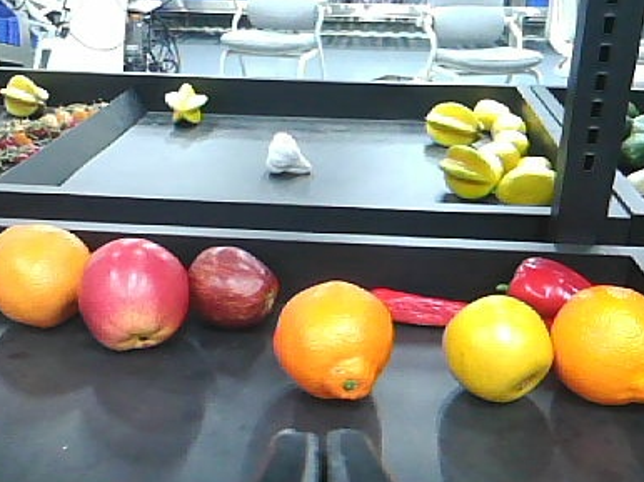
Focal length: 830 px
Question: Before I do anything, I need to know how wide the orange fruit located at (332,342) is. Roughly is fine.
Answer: The orange fruit located at (332,342) is approximately 88 mm in width.

